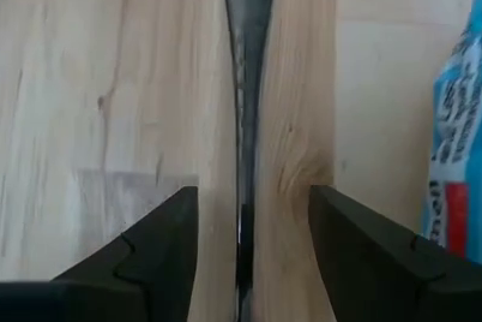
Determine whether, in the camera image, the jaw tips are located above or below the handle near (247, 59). In the camera image, the jaw tips are below the handle near (247, 59).
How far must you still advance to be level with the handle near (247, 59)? 0.040 meters from the fingertips.
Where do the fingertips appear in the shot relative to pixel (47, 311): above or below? The fingertips appear above pixel (47, 311) in the shot.
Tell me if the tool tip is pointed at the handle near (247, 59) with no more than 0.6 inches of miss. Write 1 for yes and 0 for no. 0
